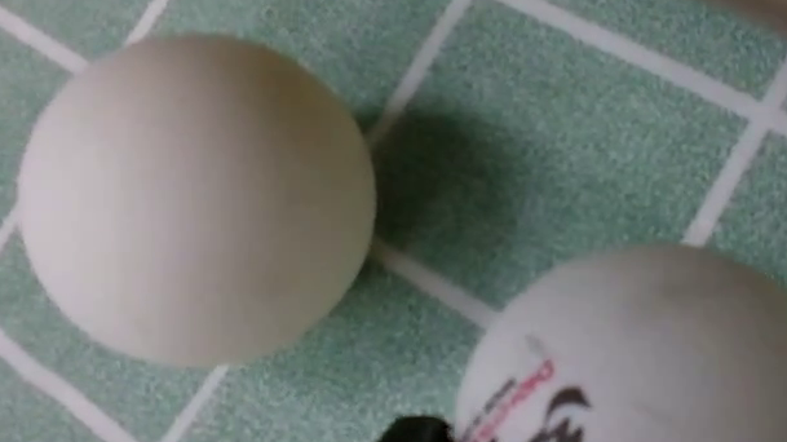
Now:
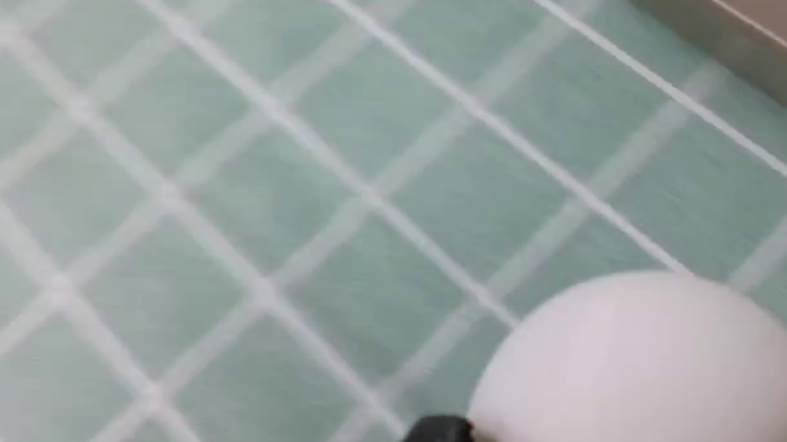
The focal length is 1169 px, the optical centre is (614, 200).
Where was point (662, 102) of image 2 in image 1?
out of view
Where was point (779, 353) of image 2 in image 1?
moved
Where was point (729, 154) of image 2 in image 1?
out of view
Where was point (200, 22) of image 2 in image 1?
out of view
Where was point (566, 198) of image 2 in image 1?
out of view
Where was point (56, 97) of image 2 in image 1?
out of view
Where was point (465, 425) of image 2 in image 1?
on the gripper
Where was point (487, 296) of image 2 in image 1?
out of view
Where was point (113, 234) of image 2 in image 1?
out of view
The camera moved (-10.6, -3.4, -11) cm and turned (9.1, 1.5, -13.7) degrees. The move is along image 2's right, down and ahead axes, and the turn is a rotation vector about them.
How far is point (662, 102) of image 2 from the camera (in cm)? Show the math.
In image 1: out of view, so can't triangulate
Depth by eye ≈ 32.3 cm
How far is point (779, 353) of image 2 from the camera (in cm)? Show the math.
In image 1: it moved, so can't triangulate
Depth by eye ≈ 11.6 cm
